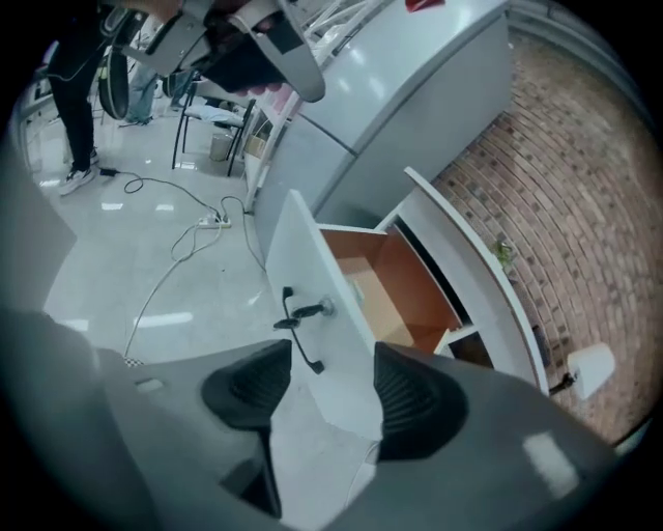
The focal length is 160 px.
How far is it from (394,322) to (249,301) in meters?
0.63

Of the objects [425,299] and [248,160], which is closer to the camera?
[425,299]

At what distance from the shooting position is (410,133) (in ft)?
1.27

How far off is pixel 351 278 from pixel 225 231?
2.738ft

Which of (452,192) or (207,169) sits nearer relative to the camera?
(452,192)

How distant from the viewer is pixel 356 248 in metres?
0.38

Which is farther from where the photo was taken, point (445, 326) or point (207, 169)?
point (207, 169)

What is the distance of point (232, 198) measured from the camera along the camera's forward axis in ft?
3.28

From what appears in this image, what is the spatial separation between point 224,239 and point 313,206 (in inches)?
24.26

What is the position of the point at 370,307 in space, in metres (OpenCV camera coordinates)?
(0.094, 0.102, 0.364)

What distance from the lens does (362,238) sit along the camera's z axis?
0.35m

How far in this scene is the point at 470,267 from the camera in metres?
0.24

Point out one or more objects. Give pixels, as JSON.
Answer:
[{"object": "black handle", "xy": [317, 367]}]

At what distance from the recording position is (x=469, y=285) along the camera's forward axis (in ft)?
0.81

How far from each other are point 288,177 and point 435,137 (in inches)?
24.37

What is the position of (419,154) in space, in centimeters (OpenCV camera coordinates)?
(33.8, -42.8, 48.4)

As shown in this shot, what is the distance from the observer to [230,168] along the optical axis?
1.09m

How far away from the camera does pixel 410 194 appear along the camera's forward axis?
0.33 m
